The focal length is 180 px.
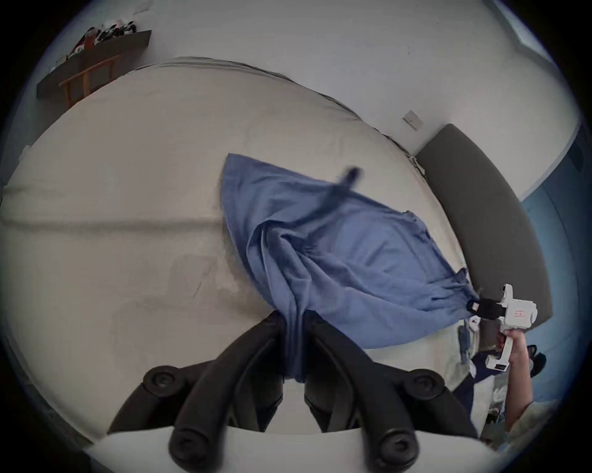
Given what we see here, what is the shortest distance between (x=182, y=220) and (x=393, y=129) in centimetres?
145.6

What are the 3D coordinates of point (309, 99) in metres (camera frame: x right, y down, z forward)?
(0.068, -0.697, 0.701)

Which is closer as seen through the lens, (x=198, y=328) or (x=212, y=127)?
(x=198, y=328)

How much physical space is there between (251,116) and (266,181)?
27.3 cm

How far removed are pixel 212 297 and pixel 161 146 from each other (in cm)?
27.5

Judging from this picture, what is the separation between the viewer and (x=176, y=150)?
0.763ft

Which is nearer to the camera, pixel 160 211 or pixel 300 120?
pixel 160 211

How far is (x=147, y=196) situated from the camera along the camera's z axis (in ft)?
0.58

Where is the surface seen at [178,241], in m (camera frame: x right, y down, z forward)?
(-0.138, 0.005, 0.177)

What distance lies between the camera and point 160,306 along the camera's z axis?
0.447 feet

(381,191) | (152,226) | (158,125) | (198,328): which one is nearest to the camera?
(198,328)

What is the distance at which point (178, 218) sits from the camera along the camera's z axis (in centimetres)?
18.8

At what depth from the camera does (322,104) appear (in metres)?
0.74

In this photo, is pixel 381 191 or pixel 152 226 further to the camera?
pixel 381 191

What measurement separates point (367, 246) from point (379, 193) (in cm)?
27.6

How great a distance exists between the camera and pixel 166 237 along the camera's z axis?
0.17 m

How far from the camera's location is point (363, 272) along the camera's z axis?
0.24 meters

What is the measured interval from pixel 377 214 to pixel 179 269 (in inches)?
13.59

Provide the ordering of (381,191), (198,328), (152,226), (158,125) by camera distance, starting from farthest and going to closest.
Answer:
(381,191)
(158,125)
(152,226)
(198,328)

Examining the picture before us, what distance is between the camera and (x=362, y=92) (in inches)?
32.89

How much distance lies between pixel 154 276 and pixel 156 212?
8.3cm

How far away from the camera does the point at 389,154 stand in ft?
2.64

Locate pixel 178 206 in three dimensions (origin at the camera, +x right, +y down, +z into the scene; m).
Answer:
(-0.154, -0.041, 0.195)
